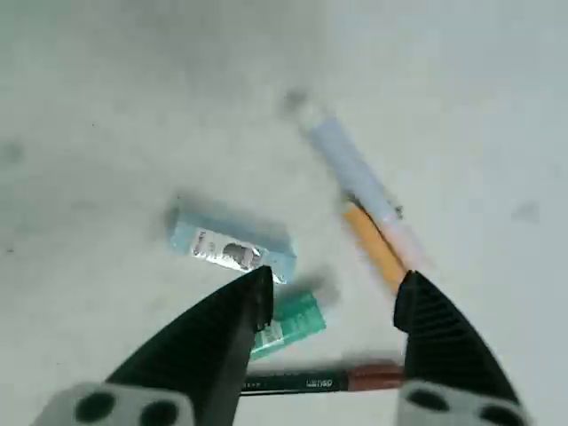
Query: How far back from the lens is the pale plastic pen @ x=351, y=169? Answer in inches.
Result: around 8.1 in
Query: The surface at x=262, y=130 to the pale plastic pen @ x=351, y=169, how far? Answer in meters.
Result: around 0.050 m
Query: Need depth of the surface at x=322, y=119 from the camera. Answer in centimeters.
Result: around 19.4 cm
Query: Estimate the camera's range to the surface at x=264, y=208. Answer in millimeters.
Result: around 202 mm
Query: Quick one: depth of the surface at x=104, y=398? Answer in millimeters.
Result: around 76 mm
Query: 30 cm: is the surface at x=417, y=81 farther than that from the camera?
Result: no
